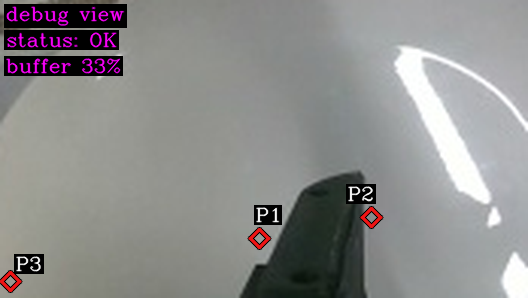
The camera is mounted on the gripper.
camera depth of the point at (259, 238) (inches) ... 8
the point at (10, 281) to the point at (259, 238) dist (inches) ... 3
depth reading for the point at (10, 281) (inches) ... 8
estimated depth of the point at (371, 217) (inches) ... 8
